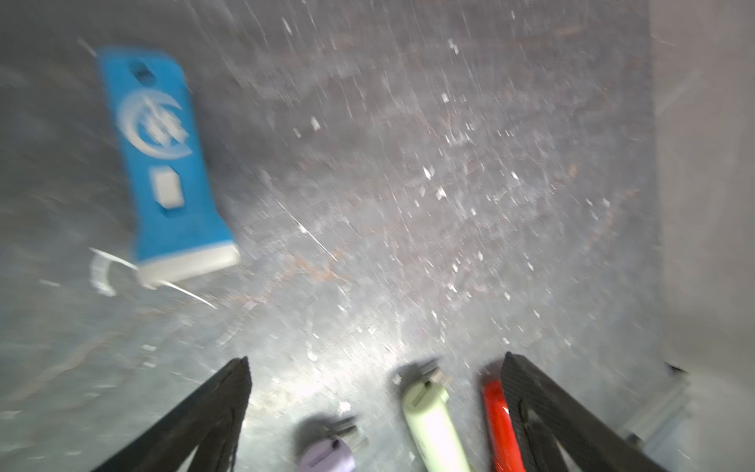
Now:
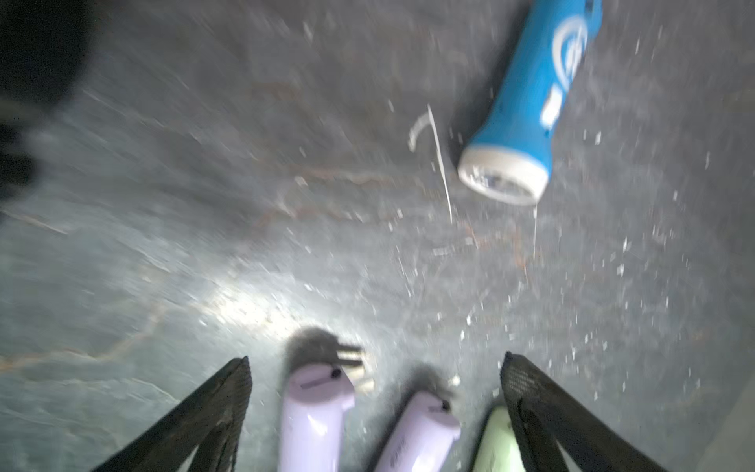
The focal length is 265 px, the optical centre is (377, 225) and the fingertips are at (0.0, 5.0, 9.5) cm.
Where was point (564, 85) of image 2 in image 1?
[170, 157]
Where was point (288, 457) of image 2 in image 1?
out of view
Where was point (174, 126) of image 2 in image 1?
out of view
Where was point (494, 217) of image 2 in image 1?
[260, 268]
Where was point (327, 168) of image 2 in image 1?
[28, 382]
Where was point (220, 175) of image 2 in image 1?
out of view
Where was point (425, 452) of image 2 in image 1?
out of view
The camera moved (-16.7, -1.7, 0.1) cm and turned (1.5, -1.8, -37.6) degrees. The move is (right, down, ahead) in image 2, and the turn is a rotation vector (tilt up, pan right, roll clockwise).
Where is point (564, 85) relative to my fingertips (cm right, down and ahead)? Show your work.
Match in image 1: (170, 157)
Lens distortion: small
With the camera's turn undone = (170, 157) rotated by (-1.5, 1.8, 37.6) degrees = (264, 59)
Parallax in x = 264 - 564 = -300 px
Pixels from centre = 264 - 377 = -113 px
Depth = (focal length · move right - pixels from centre · move ahead) / parallax = (265 · (-16.7) - (-113) · 0.1) / (-300) = (-4425.5 - (-11.3)) / (-300) = -4414.2 / (-300) = 14.7 cm
Right of the camera ≈ 10.5 cm
Down from the camera ≈ -7.3 cm
From the fingertips = (right, down, depth) - fingertips = (10.5, -7.3, 14.7) - (0.0, 5.0, 9.5) = (10.5, -12.3, 5.2) cm
Is that point where the fingertips would close? no
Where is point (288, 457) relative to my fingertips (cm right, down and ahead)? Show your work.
Match in image 1: out of view, so can't triangulate
Estimated depth ≈ 14.7 cm
Right of the camera ≈ -4.9 cm
Down from the camera ≈ 12.1 cm
From the fingertips = (right, down, depth) - fingertips = (-4.9, 12.1, 14.7) - (0.0, 5.0, 9.5) = (-4.9, 7.1, 5.2) cm
Is that point where the fingertips would close? no
